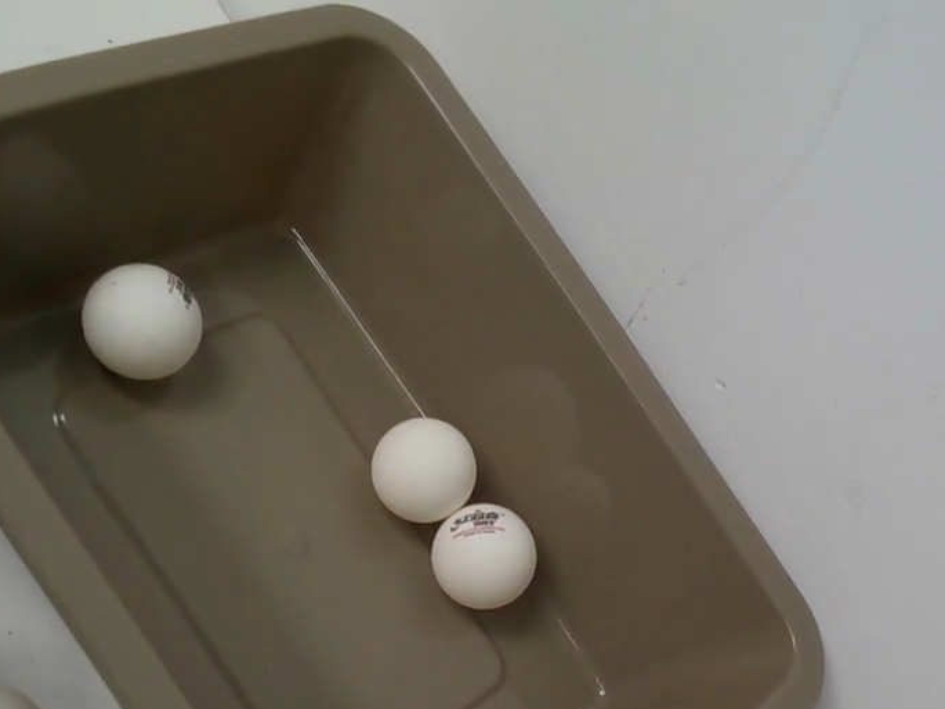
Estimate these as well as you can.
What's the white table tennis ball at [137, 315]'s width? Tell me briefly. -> In reality, the white table tennis ball at [137, 315] is 4.0 cm wide.
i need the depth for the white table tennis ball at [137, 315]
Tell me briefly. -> The distance between the lens and the white table tennis ball at [137, 315] is 42.8 cm.
